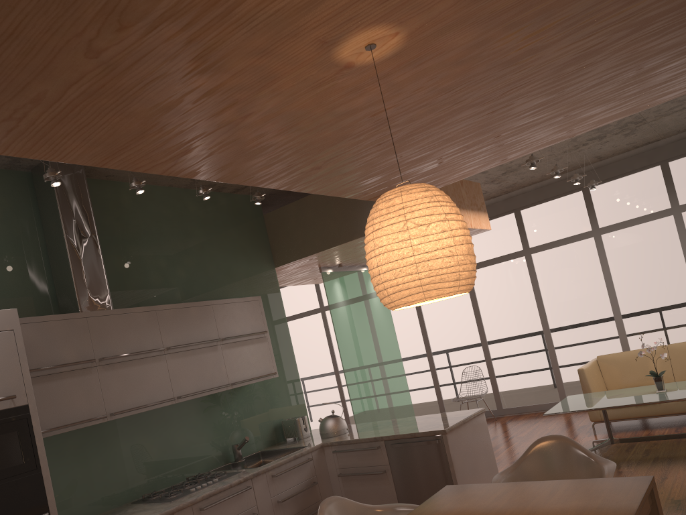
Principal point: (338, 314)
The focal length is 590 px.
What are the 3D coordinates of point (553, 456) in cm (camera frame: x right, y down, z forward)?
(129, 85, 355)

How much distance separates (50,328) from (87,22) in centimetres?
245

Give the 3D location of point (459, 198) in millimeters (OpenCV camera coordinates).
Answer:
(1321, -1264, 6440)

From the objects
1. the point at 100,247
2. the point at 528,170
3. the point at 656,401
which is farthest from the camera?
the point at 528,170

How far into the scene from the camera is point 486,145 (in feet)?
13.4

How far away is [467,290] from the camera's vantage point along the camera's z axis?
2179mm

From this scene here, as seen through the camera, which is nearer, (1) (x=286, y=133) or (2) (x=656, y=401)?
(1) (x=286, y=133)

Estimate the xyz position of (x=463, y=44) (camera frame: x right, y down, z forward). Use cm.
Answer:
(53, -114, 249)

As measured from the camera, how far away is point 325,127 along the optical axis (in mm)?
3060

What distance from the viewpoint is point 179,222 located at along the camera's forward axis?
5.28 m

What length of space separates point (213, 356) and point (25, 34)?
126 inches

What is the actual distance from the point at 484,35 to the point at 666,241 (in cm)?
667

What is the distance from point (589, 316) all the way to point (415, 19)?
7.30 metres

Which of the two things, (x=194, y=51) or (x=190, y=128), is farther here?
(x=190, y=128)

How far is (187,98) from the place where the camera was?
2.42m

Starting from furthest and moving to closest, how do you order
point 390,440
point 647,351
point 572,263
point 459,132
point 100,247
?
point 572,263, point 647,351, point 390,440, point 100,247, point 459,132

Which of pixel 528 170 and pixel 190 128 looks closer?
pixel 190 128

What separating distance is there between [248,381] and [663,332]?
6047 mm

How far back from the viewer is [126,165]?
2967 mm

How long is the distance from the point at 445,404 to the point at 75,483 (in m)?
7.03

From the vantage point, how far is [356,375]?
697cm

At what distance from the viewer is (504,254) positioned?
925cm

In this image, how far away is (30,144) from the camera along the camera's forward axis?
98.5 inches
